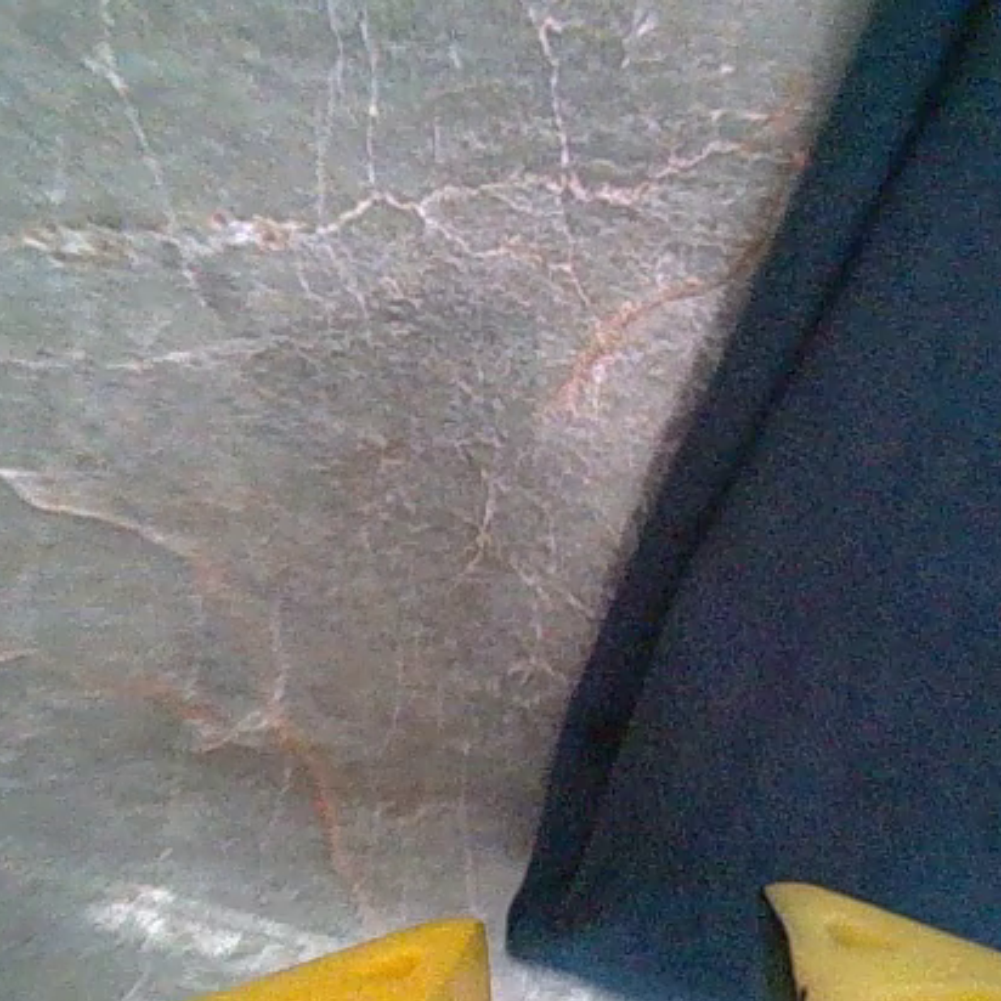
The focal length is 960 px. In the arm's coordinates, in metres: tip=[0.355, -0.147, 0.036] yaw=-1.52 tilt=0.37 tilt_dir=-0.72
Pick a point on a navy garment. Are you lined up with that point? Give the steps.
Navy garment: pixel (999, 632)
Where the gripper would land: (568, 831)
Error right in the picture ≈ 0.056 m
Error up in the picture ≈ 0.021 m
Picture right, in the arm's axes = (cos(yaw), sin(yaw)) = (cos(-1.52), sin(-1.52)) = (0.051, -0.999)
Picture up, in the arm's axes = (-sin(yaw), cos(yaw)) = (0.999, 0.051)
Move = error right × picture right + error up × picture up = 0.056 × (0.051, -0.999) + 0.021 × (0.999, 0.051) = (0.024, -0.055) m
Goal = tip + move = (0.355, -0.147) + (0.024, -0.055) = (0.379, -0.202) m
Distance to move = √(0.024² + (-0.055)²) = 0.060 m
Lined up (within 0.02 m)? 0.060 ≥ 0.02, so no
